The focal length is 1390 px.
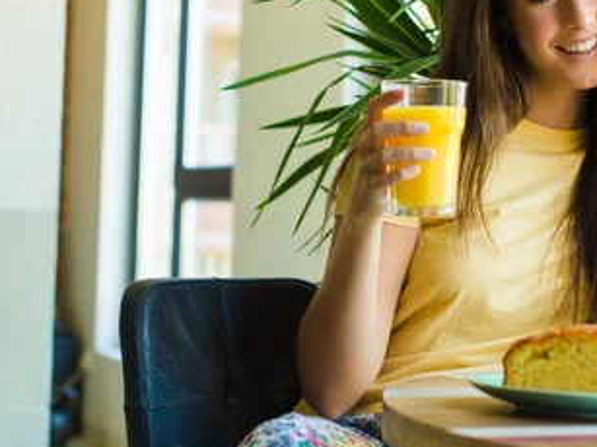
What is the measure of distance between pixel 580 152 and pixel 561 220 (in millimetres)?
102

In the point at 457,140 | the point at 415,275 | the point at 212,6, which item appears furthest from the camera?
the point at 212,6

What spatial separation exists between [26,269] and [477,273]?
6.15 ft

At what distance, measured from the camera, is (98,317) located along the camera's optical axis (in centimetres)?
596

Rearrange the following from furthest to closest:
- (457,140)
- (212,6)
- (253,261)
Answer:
(212,6) > (253,261) > (457,140)

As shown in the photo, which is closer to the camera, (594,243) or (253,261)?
(594,243)

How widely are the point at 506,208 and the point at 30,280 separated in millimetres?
1846

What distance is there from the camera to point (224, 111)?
18.4 feet

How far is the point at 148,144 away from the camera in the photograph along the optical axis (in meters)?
5.96

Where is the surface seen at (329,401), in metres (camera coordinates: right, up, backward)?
(0.04, -0.20, -1.58)

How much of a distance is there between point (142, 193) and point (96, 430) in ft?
3.33

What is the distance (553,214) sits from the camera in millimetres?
1698

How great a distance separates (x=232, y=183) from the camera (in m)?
5.01

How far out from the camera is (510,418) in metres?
1.07

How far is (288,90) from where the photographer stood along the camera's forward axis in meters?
4.34

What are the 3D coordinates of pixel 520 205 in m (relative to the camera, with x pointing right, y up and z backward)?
(0.27, 0.02, -1.68)

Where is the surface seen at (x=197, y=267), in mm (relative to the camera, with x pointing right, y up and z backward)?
(-416, -179, -5744)

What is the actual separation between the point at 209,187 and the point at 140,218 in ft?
2.22

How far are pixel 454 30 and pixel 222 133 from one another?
3.91 metres

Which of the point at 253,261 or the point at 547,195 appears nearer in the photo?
the point at 547,195

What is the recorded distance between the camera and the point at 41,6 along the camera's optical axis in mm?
3297

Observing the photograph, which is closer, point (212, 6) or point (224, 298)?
point (224, 298)

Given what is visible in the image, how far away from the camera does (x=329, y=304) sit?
1521 millimetres
